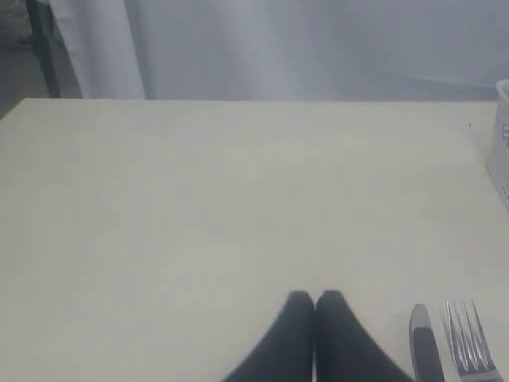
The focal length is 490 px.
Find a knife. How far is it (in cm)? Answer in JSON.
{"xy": [428, 353], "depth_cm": 31.5}
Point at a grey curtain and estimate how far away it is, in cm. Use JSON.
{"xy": [349, 36], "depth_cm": 74.7}
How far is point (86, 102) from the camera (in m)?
0.657
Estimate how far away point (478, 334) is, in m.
0.342
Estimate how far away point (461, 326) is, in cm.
35.0
